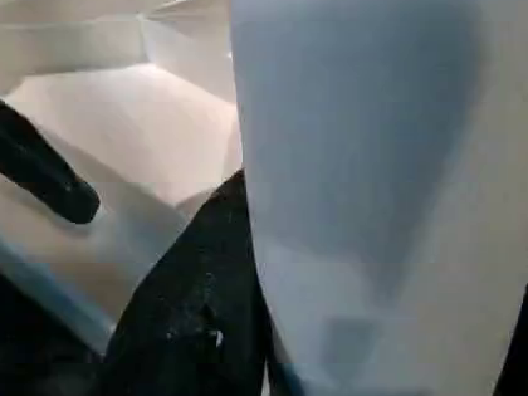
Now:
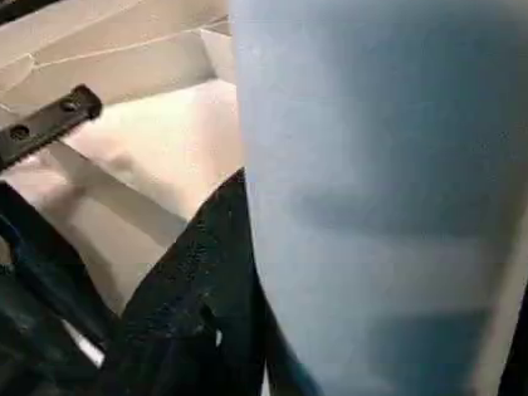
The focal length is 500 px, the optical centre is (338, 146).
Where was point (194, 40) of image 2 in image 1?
[120, 35]
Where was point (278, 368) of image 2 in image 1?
on the gripper
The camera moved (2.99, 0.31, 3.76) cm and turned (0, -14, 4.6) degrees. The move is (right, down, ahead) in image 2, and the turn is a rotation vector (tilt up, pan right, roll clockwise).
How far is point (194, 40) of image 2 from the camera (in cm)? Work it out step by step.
Same point in image 1: (120, 35)
Lens distortion: small
Without the rotation = (120, 35) rotated by (0, 14, -4.6) degrees = (246, 55)
Disparity in x = 246 − 194 = 52 px
Pixels from centre = 246 − 338 = -92 px
Depth = (focal length × move right − pixels from centre × move ahead) / disparity = (500 × 2.99 − (-92) × 3.76) / 52 = (1495 − (-345.92)) / 52 = 1840.92 / 52 = 35.4 cm
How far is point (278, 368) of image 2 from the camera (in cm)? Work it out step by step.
Same point in image 1: it moves with the camera, so can't triangulate
Estimated depth ≈ 7.4 cm
